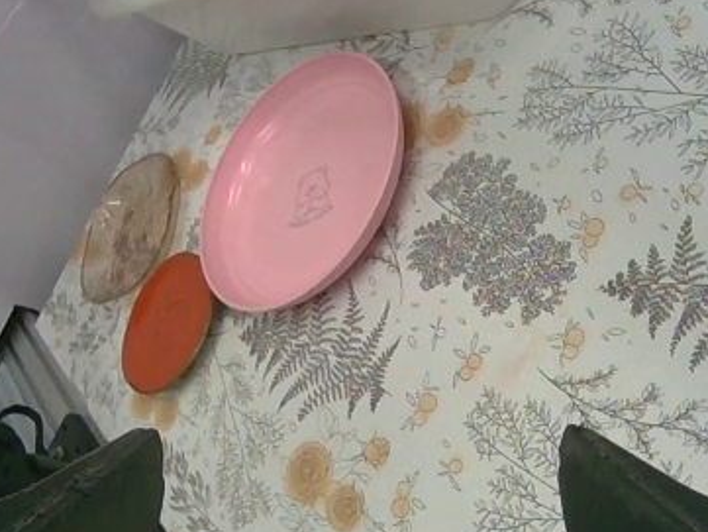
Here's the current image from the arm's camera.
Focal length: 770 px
### The spot at pixel [73, 242] or the spot at pixel [134, 254]: which one is farther away from the camera?
(A) the spot at pixel [73, 242] (B) the spot at pixel [134, 254]
(A)

### The spot at pixel [505, 454] or the spot at pixel [281, 177]: which one is farther away from the camera?
(A) the spot at pixel [281, 177] (B) the spot at pixel [505, 454]
(A)

### At what distance from the camera does the spot at pixel [128, 352] appear?
(A) 0.154 m (B) 0.316 m (C) 0.648 m
(C)

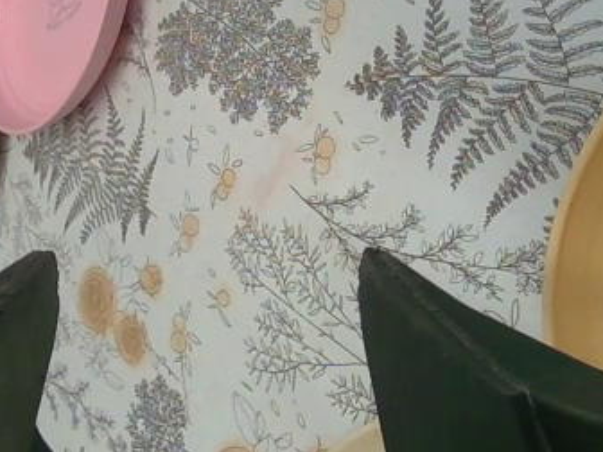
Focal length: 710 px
### The spot at pixel [347, 304] or the spot at pixel [438, 302]: which one is farther away from the camera?
(A) the spot at pixel [347, 304] (B) the spot at pixel [438, 302]
(A)

### The spot at pixel [305, 128] or the spot at pixel [153, 363]: which one is farther away from the camera?
(A) the spot at pixel [305, 128] (B) the spot at pixel [153, 363]
(B)

### At what distance from the camera does the spot at pixel [271, 354] appear?
(A) 0.323 m (B) 0.157 m
(A)

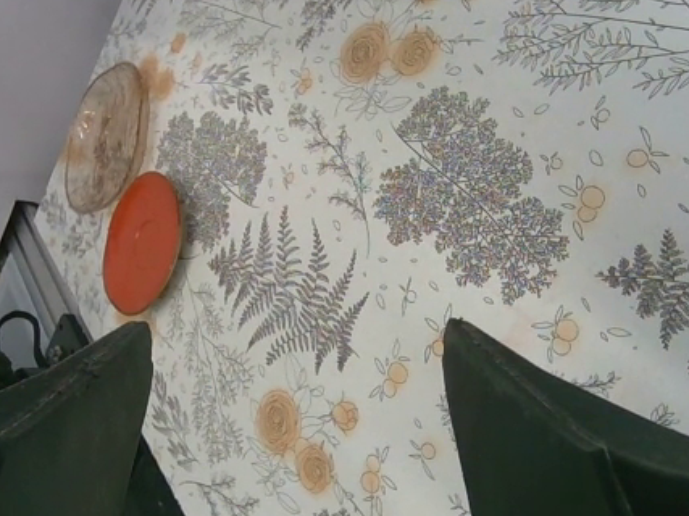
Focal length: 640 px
### The spot at pixel [623, 376] or the spot at pixel [305, 295]: which one is farther away from the camera?
(A) the spot at pixel [305, 295] (B) the spot at pixel [623, 376]
(A)

### The spot at pixel [644, 176] or the spot at pixel [33, 313]: which one is farther away from the camera?
(A) the spot at pixel [33, 313] (B) the spot at pixel [644, 176]
(A)

### At what distance from the camera does the spot at pixel [118, 429] appear?
(A) 0.121 m (B) 0.016 m (C) 0.032 m (D) 0.062 m
(A)

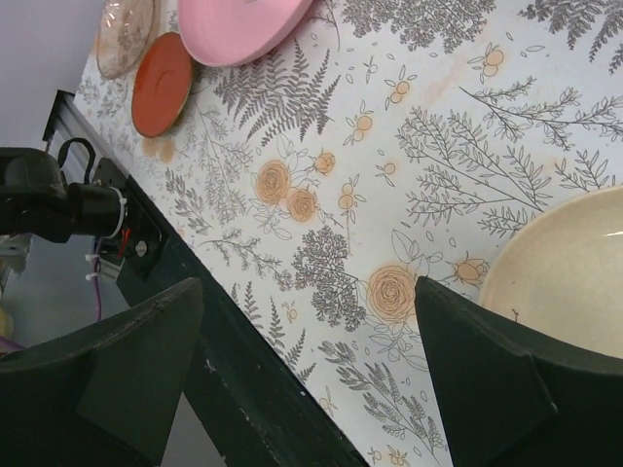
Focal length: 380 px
### The spot at pixel [184, 53] or the spot at pixel [538, 424]: which one is farther away from the camera?
(A) the spot at pixel [538, 424] (B) the spot at pixel [184, 53]
(B)

### The spot at pixel [183, 356] or the spot at pixel [370, 240]: which one is farther away from the camera?
(A) the spot at pixel [370, 240] (B) the spot at pixel [183, 356]
(A)

### At what distance from the camera does the spot at pixel [408, 115] appear?
(A) 0.268 m (B) 0.504 m
(A)

